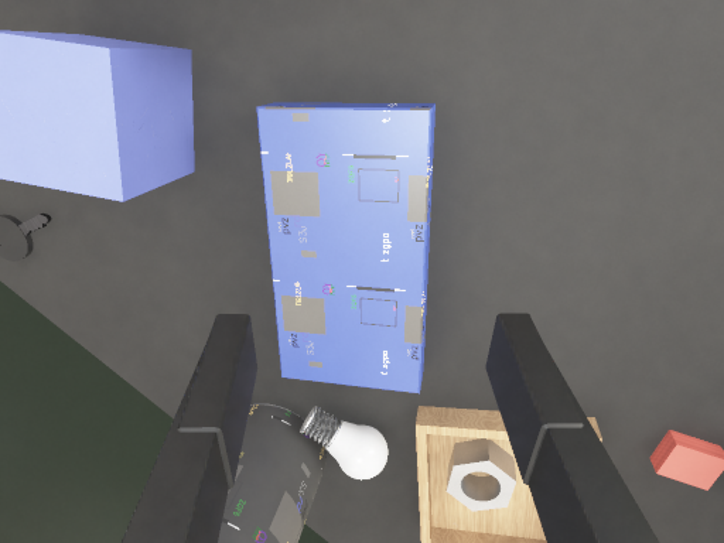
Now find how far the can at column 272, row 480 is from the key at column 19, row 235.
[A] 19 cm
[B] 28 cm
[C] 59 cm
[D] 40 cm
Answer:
[A]
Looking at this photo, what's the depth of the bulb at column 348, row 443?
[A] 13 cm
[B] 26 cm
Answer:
[B]
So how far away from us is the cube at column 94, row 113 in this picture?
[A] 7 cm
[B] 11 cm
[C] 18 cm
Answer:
[C]
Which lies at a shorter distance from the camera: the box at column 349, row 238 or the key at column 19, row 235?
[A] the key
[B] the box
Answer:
[B]
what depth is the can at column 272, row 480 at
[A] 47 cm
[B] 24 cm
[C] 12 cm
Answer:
[B]
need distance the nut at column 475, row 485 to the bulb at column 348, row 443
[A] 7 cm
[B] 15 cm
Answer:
[A]
